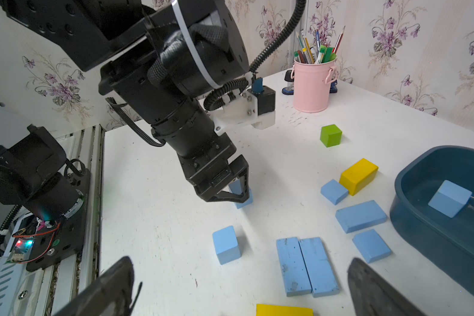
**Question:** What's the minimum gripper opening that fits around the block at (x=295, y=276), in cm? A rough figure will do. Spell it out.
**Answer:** three centimetres

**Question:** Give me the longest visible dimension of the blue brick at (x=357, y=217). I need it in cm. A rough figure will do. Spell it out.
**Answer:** six centimetres

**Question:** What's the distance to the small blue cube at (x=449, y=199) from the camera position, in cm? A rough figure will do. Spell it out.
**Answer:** twenty-eight centimetres

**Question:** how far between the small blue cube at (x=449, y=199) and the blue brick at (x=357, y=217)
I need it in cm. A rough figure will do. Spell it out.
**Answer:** twelve centimetres

